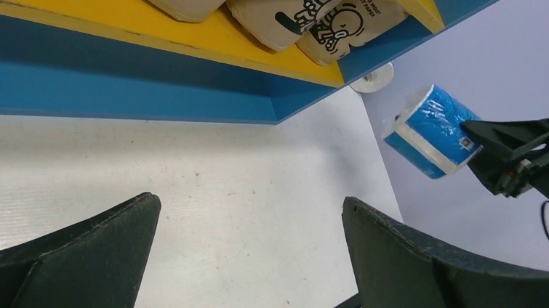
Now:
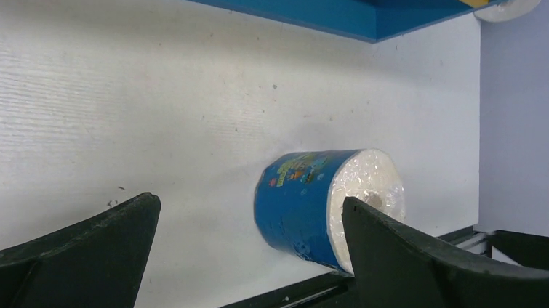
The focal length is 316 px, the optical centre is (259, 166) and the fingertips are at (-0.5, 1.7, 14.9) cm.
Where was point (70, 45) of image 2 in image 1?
out of view
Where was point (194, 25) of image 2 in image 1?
[115, 137]
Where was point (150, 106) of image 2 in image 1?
[82, 211]
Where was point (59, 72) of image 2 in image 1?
out of view
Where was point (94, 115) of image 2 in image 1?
[27, 229]
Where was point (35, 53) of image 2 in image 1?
out of view
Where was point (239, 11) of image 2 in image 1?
[153, 119]
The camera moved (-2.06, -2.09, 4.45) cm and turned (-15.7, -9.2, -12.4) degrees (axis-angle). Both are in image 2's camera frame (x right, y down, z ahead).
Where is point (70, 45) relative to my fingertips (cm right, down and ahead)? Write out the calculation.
In image 1: out of view, so can't triangulate
Estimated depth: about 22.7 cm
Right of the camera: about -13.8 cm
Down from the camera: about -8.8 cm
Offset = (right, down, depth) - fingertips = (-13.8, -8.8, 22.7) - (-0.5, 1.7, 14.9) = (-13.3, -10.5, 7.8) cm
Is that point where the fingertips would close? no
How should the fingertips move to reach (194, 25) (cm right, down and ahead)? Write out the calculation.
In image 1: (115, 137)
Lens distortion: small
Corrected for the turn = (115, 137) rotated by (15.7, 9.2, 12.4) degrees = (183, 24)
Disparity in x = 183 - 194 = -11 px
Pixels from centre = 183 - 259 = -76 px
Depth = (focal length * move right - pixels from centre * move ahead) / disparity = (316 * (-2.06) - (-76) * 4.45) / (-11) = (-650.96 - (-338.2)) / (-11) = -312.76 / (-11) = 28.4 cm
Right of the camera: about -6.0 cm
Down from the camera: about -12.8 cm
Offset = (right, down, depth) - fingertips = (-6.0, -12.8, 28.4) - (-0.5, 1.7, 14.9) = (-5.5, -14.5, 13.5) cm
Is that point where the fingertips would close? no
